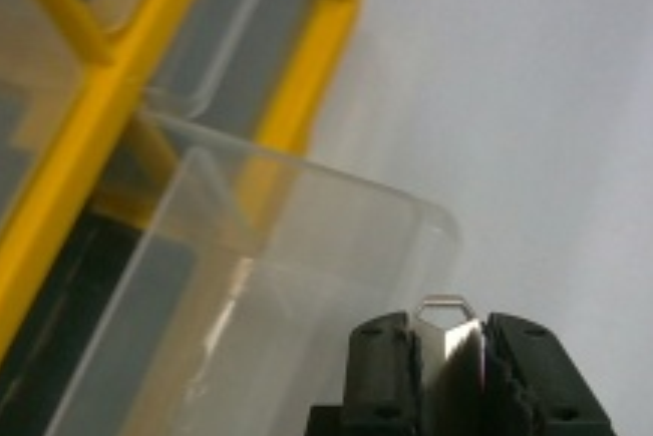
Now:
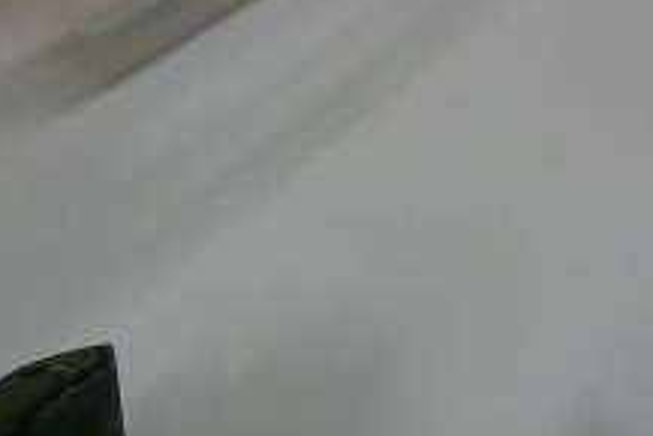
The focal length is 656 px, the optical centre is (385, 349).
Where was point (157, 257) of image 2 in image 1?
out of view
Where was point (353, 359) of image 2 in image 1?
out of view
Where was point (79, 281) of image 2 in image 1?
out of view
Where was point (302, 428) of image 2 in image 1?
out of view
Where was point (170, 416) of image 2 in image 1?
out of view
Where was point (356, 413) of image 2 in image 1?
out of view
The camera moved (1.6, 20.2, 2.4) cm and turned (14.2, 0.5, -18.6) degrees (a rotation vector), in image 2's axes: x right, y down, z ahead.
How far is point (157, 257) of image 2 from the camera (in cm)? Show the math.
Match in image 1: out of view, so can't triangulate
Depth ~ 16.6 cm
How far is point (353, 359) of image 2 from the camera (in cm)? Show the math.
Match in image 1: out of view, so can't triangulate
Depth ~ 15.6 cm
